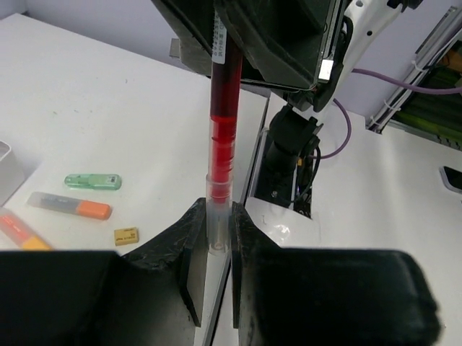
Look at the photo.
Input: What is the remaining forward travel for the fingers to reach the orange highlighter @ (x=13, y=227)?
Output: Approx. 10.6 centimetres
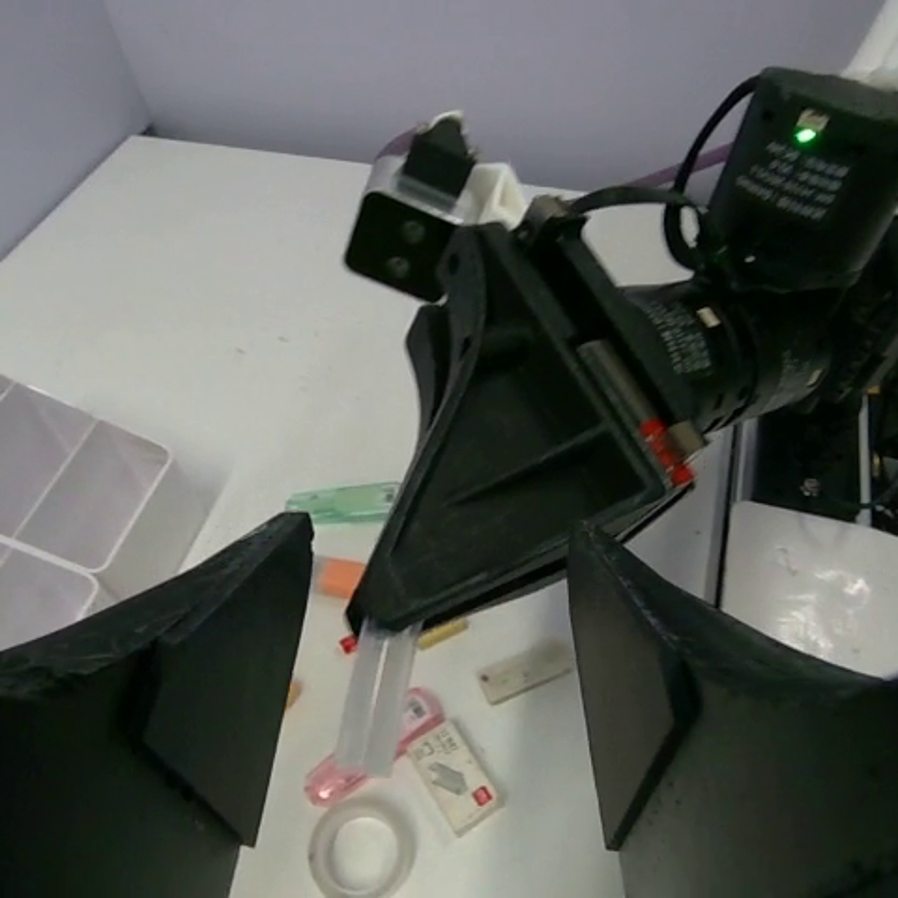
Input: What is the remaining forward travel for the fingers to reach the green highlighter @ (x=362, y=504)?
Output: Approx. 21.5 centimetres
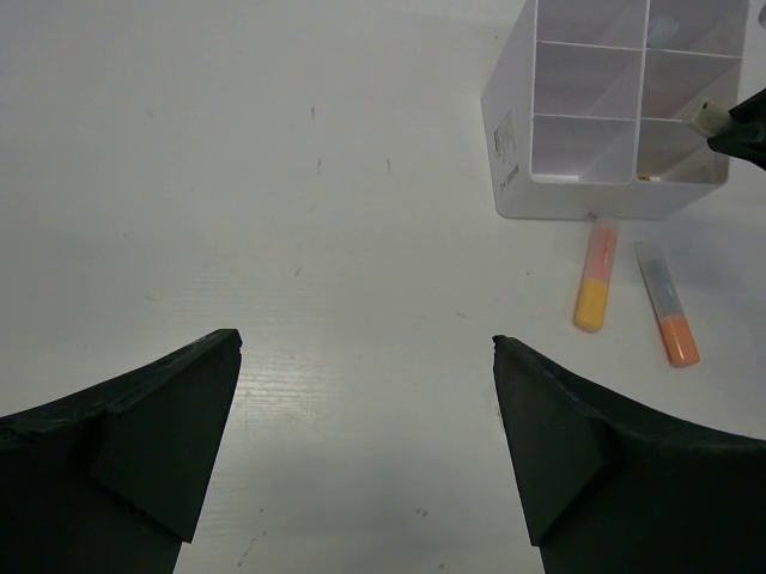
Input: What is the remaining forward travel for the fingers to reach the peach-and-yellow highlighter @ (x=596, y=275)?
Output: Approx. 19.8 centimetres
